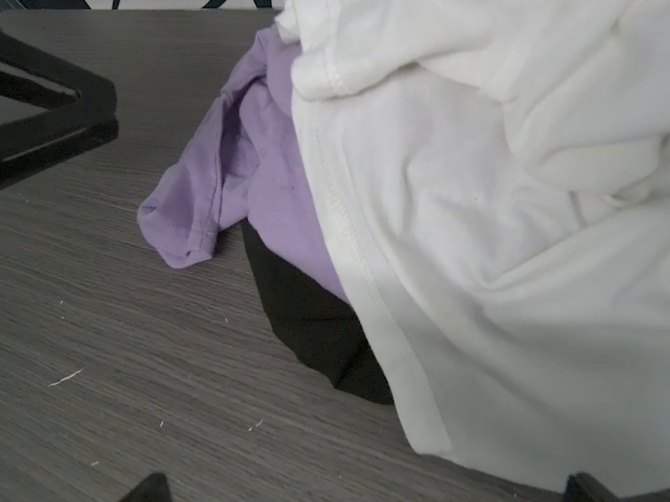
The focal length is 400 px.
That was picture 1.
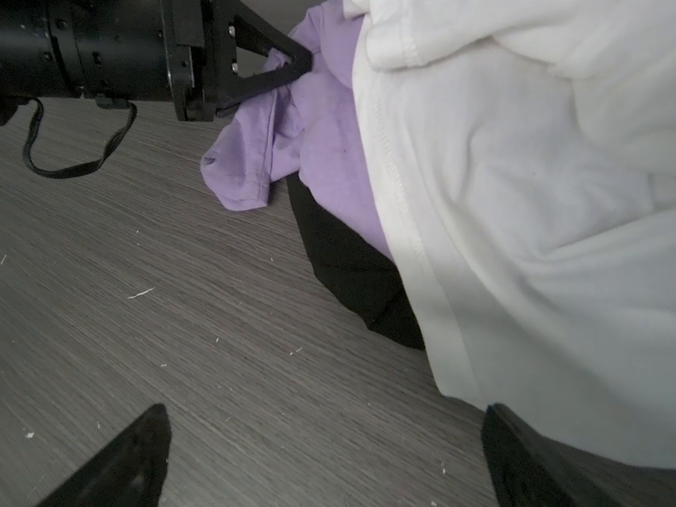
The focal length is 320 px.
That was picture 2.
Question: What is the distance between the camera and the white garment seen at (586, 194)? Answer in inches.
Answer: About 4.6 in

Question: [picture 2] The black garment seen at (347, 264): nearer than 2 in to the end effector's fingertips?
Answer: Nope

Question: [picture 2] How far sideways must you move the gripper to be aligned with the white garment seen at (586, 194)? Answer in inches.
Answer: Right 3.6 in

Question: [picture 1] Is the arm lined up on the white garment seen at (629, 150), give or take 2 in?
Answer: Nope

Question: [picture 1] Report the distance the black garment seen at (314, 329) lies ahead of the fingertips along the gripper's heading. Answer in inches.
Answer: About 3.8 in

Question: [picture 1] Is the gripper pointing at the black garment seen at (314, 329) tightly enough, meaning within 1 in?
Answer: Nope

